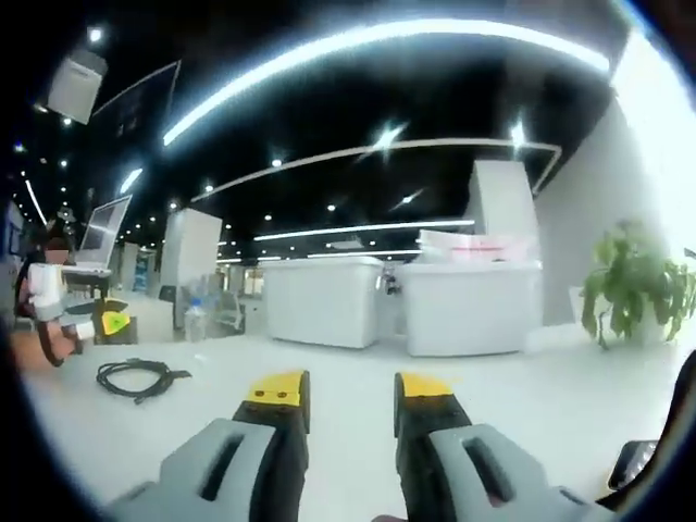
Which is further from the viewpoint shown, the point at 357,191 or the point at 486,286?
the point at 357,191

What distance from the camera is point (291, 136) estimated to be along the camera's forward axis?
8.528ft

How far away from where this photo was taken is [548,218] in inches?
106.83

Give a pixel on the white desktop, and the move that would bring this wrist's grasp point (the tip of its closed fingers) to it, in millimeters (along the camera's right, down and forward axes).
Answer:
(522, 402), offset (228, 151, 97)

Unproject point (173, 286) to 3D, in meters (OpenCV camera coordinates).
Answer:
(-3.639, 0.483, 3.426)

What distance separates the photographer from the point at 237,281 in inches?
179.76

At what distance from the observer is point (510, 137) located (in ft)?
6.897

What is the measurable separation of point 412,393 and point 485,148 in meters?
3.274

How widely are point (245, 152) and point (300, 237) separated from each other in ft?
8.254

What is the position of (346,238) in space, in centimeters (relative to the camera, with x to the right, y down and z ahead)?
(-28.0, -52.1, 515.0)

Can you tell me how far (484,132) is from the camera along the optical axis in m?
2.178

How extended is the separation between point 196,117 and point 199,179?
209.6 cm

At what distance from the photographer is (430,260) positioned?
587 mm

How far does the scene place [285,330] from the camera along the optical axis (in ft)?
2.403

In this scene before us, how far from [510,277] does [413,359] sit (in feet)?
1.072

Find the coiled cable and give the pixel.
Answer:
[136, 376]

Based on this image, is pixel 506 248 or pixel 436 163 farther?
pixel 436 163

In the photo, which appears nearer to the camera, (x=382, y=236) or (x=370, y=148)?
(x=370, y=148)

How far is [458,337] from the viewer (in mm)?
528
